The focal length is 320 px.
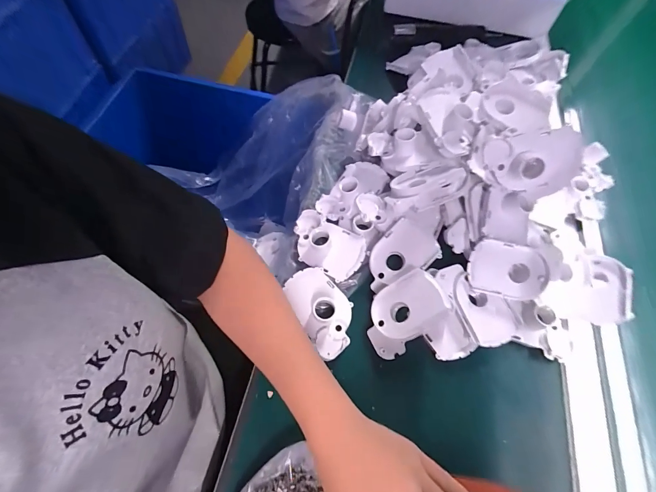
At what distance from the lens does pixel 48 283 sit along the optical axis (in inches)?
7.45

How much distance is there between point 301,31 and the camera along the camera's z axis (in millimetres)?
1031

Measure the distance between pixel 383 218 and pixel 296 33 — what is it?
2.971ft

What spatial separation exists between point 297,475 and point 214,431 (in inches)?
6.92

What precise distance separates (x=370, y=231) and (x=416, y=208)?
0.210ft

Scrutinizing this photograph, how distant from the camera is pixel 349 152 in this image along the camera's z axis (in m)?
0.497

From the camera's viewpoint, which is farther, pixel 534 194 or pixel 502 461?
pixel 534 194

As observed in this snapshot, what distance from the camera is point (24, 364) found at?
0.607 feet

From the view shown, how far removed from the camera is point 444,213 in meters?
0.430

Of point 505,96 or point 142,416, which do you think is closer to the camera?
point 142,416

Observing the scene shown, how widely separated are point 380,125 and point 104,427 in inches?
17.29

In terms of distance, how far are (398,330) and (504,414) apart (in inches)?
5.95

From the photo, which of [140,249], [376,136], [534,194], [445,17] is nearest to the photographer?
[140,249]

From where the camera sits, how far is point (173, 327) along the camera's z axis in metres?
0.287

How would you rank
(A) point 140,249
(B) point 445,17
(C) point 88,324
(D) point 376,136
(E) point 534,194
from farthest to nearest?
(B) point 445,17 → (D) point 376,136 → (E) point 534,194 → (A) point 140,249 → (C) point 88,324

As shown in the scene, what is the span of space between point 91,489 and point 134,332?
10.8 cm

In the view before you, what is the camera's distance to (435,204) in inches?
16.21

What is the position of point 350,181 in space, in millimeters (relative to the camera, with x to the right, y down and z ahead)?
(31, -87, 440)

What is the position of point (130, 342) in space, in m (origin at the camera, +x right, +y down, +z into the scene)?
(-0.142, 0.070, 0.234)

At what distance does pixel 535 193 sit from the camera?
390 mm

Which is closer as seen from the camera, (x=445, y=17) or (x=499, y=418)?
(x=499, y=418)

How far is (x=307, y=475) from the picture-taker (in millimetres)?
300

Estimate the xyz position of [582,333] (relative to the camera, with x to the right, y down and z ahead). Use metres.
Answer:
(0.308, 0.106, 0.392)
